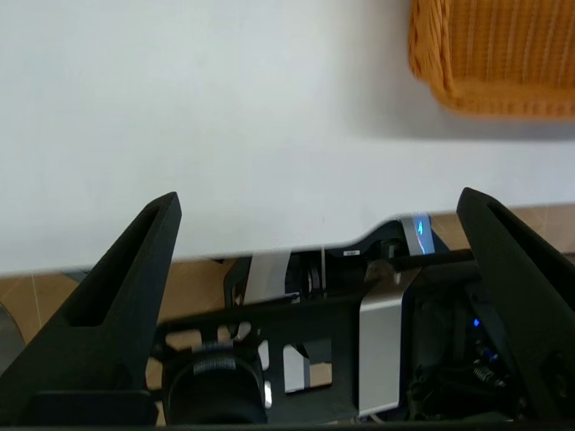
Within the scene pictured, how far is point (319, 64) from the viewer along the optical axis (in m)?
0.354

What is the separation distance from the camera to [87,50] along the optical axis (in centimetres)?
31.0

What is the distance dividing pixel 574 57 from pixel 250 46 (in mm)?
346

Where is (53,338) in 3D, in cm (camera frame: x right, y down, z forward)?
(-4.4, 2.3, 7.2)

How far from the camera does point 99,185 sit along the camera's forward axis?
32.9 cm

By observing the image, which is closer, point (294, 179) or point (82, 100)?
point (82, 100)

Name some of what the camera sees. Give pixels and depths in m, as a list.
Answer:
- orange-tan basket [535, 60]: 0.395 m

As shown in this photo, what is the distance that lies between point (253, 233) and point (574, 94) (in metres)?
0.344

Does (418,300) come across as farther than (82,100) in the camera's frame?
Yes

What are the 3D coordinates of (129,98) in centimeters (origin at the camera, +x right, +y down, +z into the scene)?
(-13.1, -9.7, 32.3)

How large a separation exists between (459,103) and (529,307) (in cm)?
28.4

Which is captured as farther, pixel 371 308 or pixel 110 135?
pixel 371 308

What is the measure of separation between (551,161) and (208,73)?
0.388 m

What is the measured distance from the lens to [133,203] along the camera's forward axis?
338 millimetres

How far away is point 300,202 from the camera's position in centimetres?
37.2

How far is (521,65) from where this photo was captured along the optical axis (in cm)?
39.3

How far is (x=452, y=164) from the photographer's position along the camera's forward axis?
402 mm

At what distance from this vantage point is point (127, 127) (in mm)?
327
